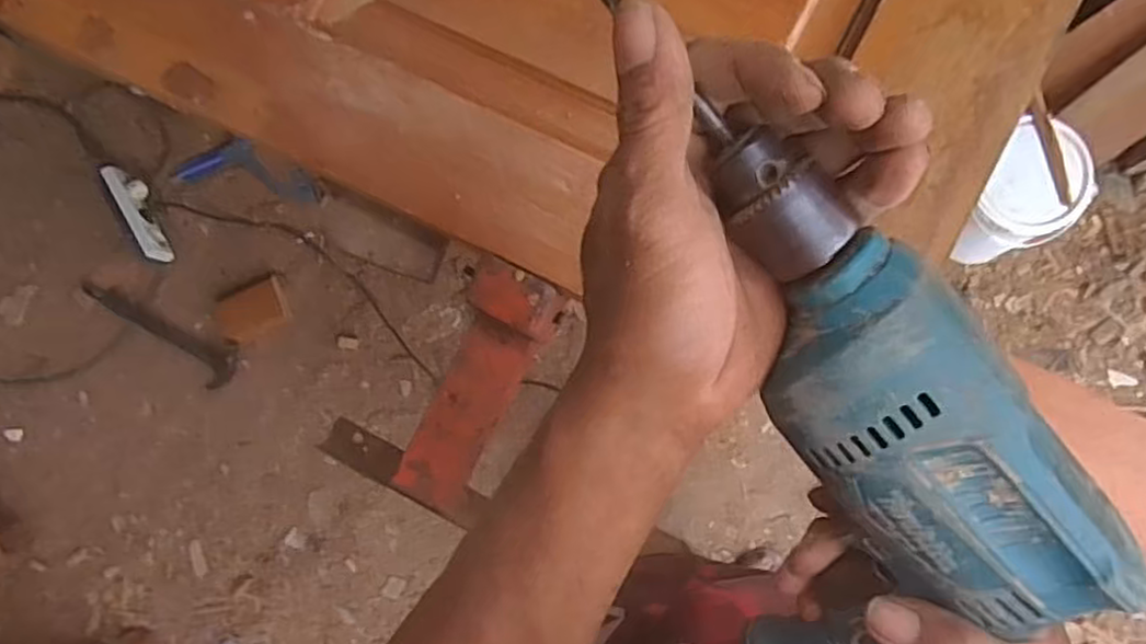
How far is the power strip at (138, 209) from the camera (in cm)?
138.5
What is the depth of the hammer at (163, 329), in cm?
139.5
